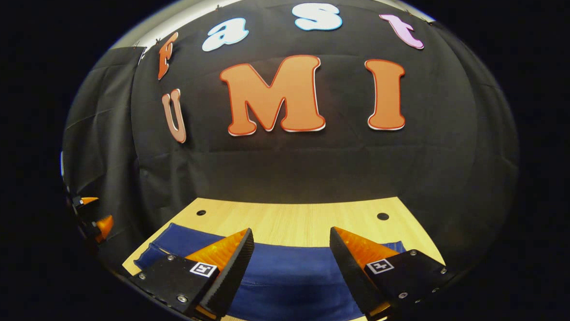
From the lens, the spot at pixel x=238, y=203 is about 70.1 cm away.
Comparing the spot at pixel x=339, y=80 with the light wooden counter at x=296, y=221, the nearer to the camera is the spot at pixel x=339, y=80.
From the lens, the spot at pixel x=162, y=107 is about 56.2 cm away.
